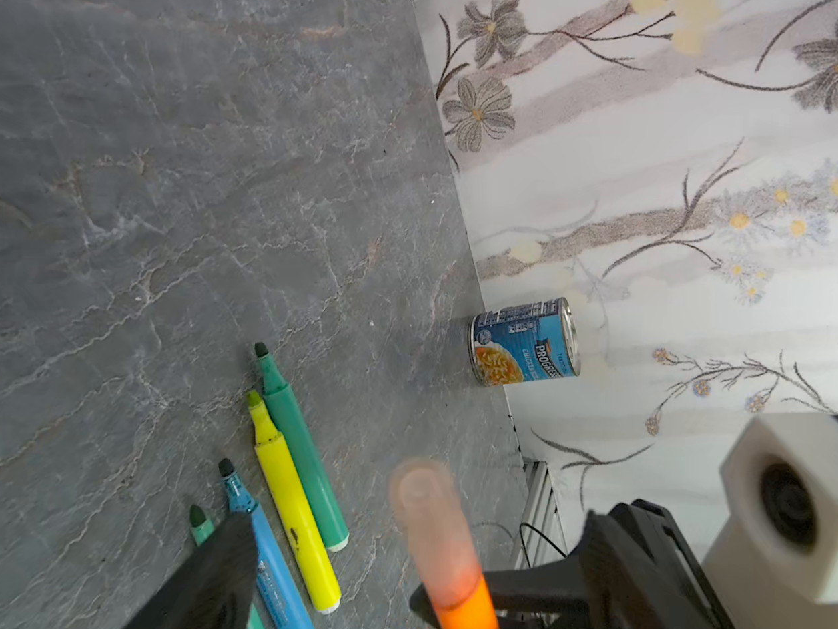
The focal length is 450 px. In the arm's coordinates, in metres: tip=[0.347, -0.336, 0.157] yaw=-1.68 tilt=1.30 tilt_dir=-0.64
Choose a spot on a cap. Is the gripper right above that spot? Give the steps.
Cap: pixel (425, 517)
Where the gripper would land: (48, 542)
Offset right in the picture ~ 0.008 m
Offset up in the picture ~ 0.003 m
Picture right, in the arm's axes = (cos(yaw), sin(yaw)) = (cos(-1.68), sin(-1.68)) = (-0.109, -0.994)
Picture up, in the arm's axes = (-sin(yaw), cos(yaw)) = (0.994, -0.109)
Move = offset right * picture right + offset up * picture up = 0.008 * (-0.109, -0.994) + 0.003 * (0.994, -0.109) = (0.002, -0.008) m
New position = tip + move = (0.347, -0.336) + (0.002, -0.008) = (0.349, -0.344) m
Distance to move = sqrt(0.002**2 + (-0.008)**2) = 0.008 m
Lined up (within 0.02 m)? 0.008 < 0.02, so yes
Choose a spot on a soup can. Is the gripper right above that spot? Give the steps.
Soup can: pixel (527, 340)
Where the gripper would land: (48, 542)
Offset right in the picture ~ 0.367 m
Offset up in the picture ~ 0.180 m
Picture right, in the arm's axes = (cos(yaw), sin(yaw)) = (cos(-1.68), sin(-1.68)) = (-0.109, -0.994)
Picture up, in the arm's axes = (-sin(yaw), cos(yaw)) = (0.994, -0.109)
Move = offset right * picture right + offset up * picture up = 0.367 * (-0.109, -0.994) + 0.180 * (0.994, -0.109) = (0.139, -0.384) m
New position = tip + move = (0.347, -0.336) + (0.139, -0.384) = (0.486, -0.720) m
Distance to move = sqrt(0.139**2 + (-0.384)**2) = 0.408 m
Lined up (within 0.02 m)? 0.408 >= 0.02, so no
